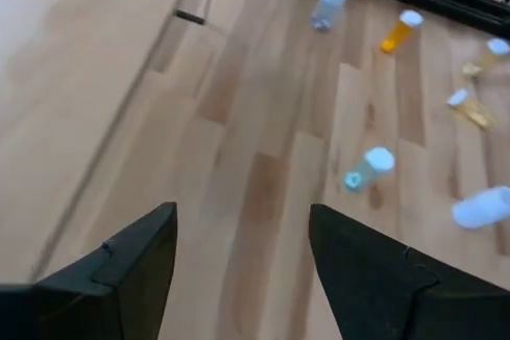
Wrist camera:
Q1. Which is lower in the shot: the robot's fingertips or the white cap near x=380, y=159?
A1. the robot's fingertips

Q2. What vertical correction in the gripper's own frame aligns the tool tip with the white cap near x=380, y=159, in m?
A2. 0.062 down

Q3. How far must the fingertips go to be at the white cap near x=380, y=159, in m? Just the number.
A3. 0.288

